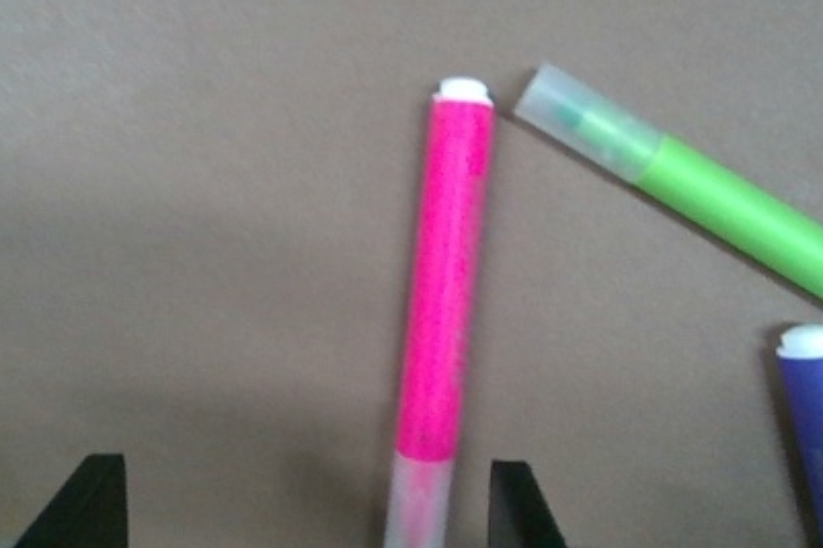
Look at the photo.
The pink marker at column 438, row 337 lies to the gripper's right.
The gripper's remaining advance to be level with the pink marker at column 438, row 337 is 0.043 metres.
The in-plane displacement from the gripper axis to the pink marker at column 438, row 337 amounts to 0.031 metres to the right and 0.028 metres up.
